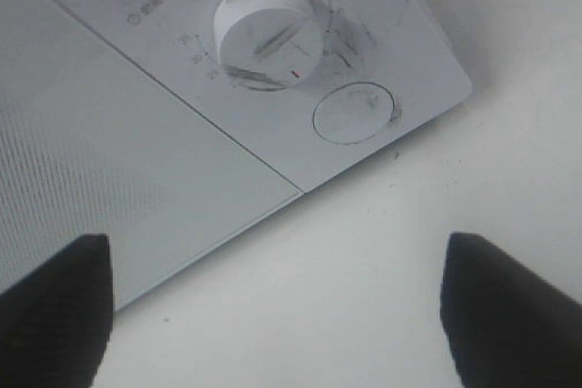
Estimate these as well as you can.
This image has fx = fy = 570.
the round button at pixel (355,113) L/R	Right.
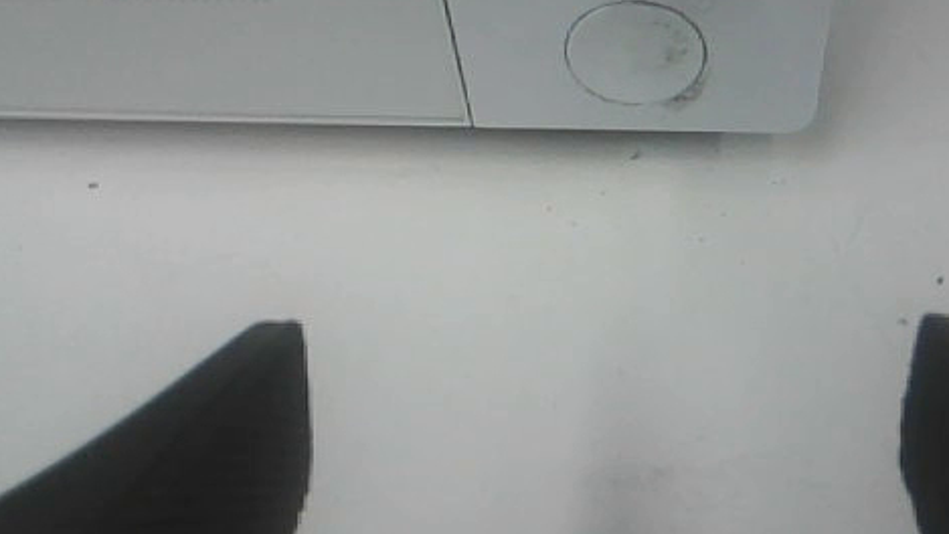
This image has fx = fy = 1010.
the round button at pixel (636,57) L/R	Right.
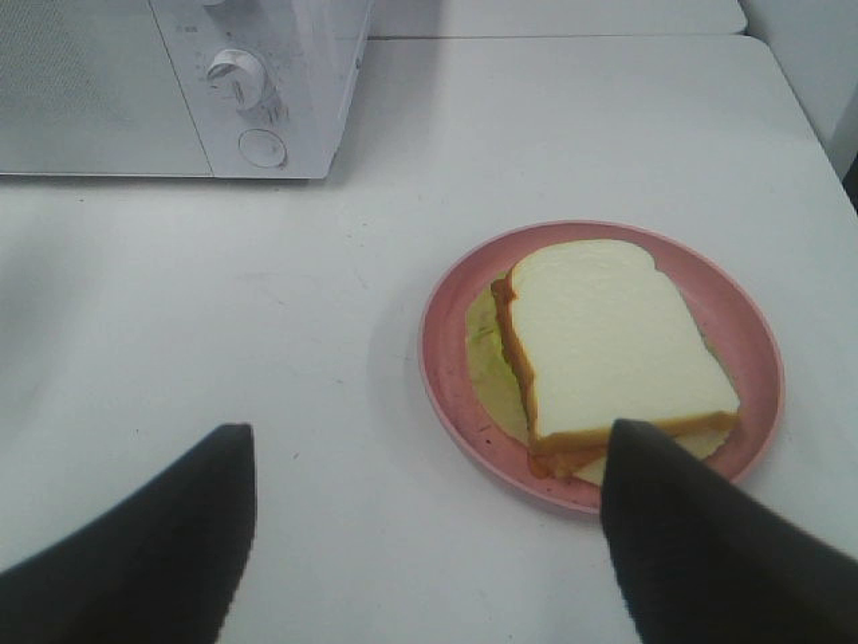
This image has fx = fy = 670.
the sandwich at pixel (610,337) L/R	Right.
